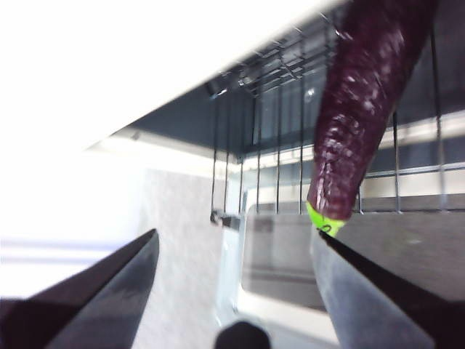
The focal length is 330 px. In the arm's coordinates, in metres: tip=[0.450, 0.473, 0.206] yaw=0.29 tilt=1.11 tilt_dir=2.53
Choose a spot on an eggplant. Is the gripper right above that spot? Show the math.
Eggplant: at (383, 33)
Spot straight below the gripper: (427, 272)
Gap right in the picture ≈ 0.056 m, ignoring height (the point only appears left of the landing spot because of the viewpoint)
Gap up in the picture ≈ 0.091 m
Picture right, in the arm's axes = (cos(yaw), sin(yaw)) = (cos(0.29), sin(0.29)) = (0.958, 0.286)
Picture up, in the arm's axes = (-sin(yaw), cos(yaw)) = (-0.286, 0.958)
Move = gap right * picture right + gap up * picture up = 0.056 * (0.958, 0.286) + 0.091 * (-0.286, 0.958) = (0.028, 0.103) m
New position = tip + move = (0.450, 0.473) + (0.028, 0.103) = (0.478, 0.576) m
Distance to move = sqrt(0.028^2 + 0.103^2) = 0.107 m
Lined up (within 0.02 m)? 0.107 >= 0.02, so no
